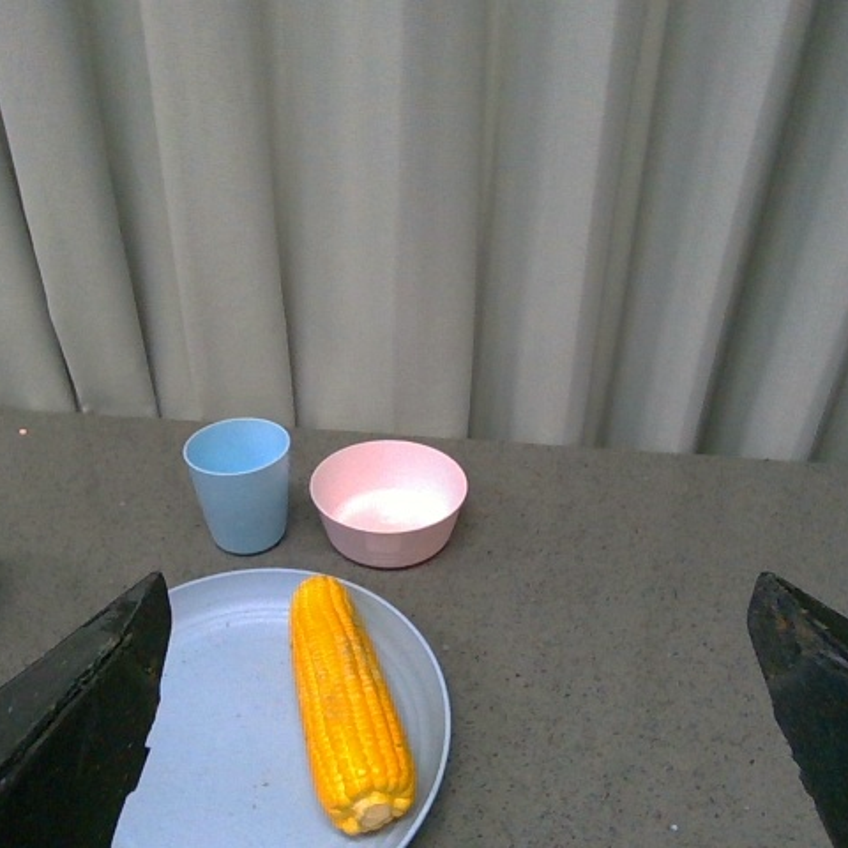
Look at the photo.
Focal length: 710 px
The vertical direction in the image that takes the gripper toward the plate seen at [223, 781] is down.
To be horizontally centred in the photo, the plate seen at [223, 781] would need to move right.
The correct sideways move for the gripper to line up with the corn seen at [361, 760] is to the left.
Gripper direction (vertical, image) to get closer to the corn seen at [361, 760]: down.
